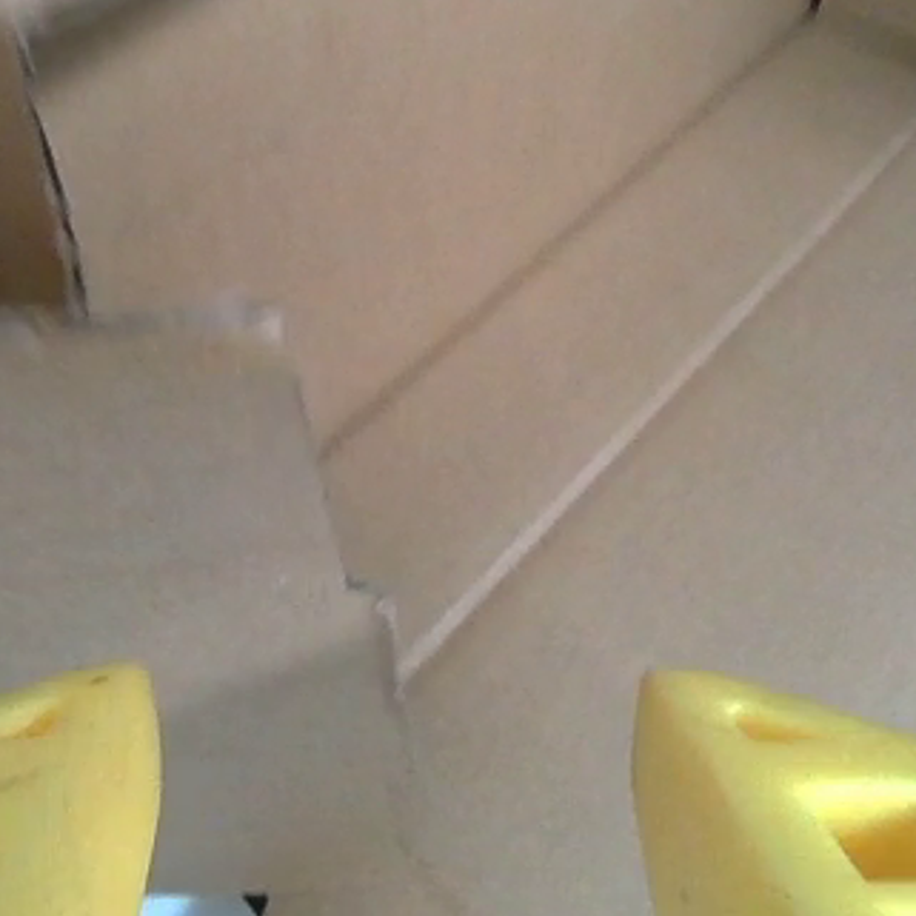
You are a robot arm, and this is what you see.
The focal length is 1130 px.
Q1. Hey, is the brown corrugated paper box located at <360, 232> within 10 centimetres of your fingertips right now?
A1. no

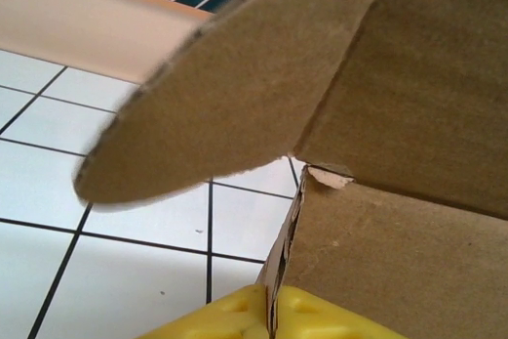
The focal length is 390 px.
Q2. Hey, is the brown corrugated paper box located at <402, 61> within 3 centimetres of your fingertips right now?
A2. no

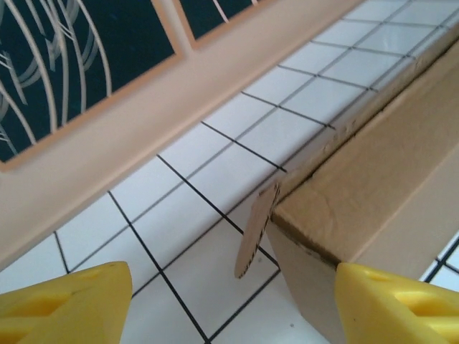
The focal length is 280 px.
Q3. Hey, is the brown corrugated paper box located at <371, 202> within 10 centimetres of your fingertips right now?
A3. yes

